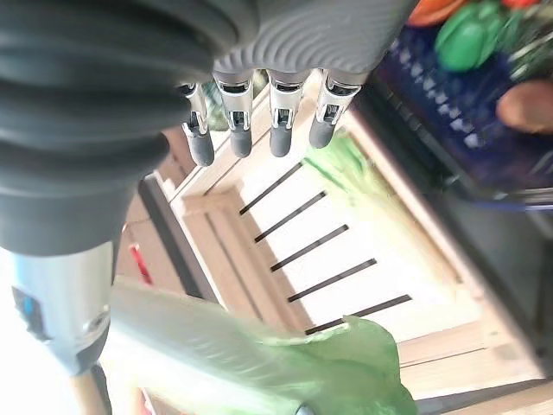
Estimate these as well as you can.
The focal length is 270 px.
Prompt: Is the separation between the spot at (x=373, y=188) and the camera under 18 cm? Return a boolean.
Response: False

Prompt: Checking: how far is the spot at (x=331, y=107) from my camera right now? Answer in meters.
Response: 0.148 m.

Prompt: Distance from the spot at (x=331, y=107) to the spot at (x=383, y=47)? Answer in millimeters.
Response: 66 mm.

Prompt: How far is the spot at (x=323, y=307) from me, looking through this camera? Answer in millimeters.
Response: 592 mm.

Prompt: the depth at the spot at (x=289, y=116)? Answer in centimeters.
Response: 16.5 cm.

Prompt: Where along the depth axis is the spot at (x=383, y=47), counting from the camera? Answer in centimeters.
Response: 8.3 cm.

